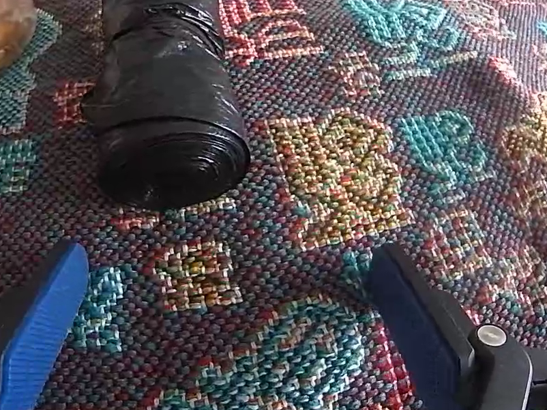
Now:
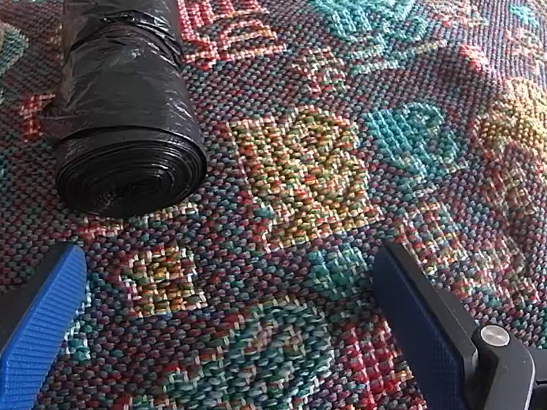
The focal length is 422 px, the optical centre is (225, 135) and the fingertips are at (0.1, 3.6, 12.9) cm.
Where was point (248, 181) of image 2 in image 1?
[286, 179]
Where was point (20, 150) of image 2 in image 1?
[54, 137]
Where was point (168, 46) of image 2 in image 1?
[212, 41]
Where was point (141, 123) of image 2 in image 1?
[191, 115]
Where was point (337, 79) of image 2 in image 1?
[372, 83]
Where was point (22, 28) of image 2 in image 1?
[55, 14]
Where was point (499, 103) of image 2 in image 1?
[526, 116]
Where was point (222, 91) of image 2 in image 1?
[259, 88]
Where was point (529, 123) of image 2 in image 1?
out of view
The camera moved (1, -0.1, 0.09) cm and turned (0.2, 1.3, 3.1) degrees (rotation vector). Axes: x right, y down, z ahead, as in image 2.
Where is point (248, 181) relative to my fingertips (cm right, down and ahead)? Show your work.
Match in image 1: (286, 179)
Lens distortion: small
Without the rotation = (286, 179) rotated by (-0.2, -1.3, -3.1) degrees = (279, 177)
Disparity in x = 279 - 248 = 31 px
Pixels from centre = 279 - 225 = 54 px
Depth = (focal length × move right - pixels from centre × move ahead) / disparity = (422 × 1 - 54 × 0.09) / 31 = (422 - 4.86) / 31 = 417.14 / 31 = 13.5 cm
Right of the camera = (x - centre x) × depth / focal length = (248 - 225) × 13.5 / 422 = 0.7 cm
Down from the camera = (y - centre y) × depth / focal length = (181 - 135) × 13.5 / 422 = 1.5 cm
Offset = (right, down, depth) - fingertips = (0.7, 1.5, 13.5) - (0.1, 3.6, 12.9) = (0.6, -2.1, 0.6) cm
Between the fingers? no
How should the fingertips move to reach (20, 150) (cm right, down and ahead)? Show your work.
Match in image 1: (54, 137)
Lens distortion: too large to triangulate
Estimated depth ≈ 14.7 cm
Right of the camera ≈ -7.8 cm
Down from the camera ≈ 0.6 cm
Offset = (right, down, depth) - fingertips = (-7.8, 0.6, 14.7) - (0.1, 3.6, 12.9) = (-7.9, -3.0, 1.8) cm
Between the fingers? no
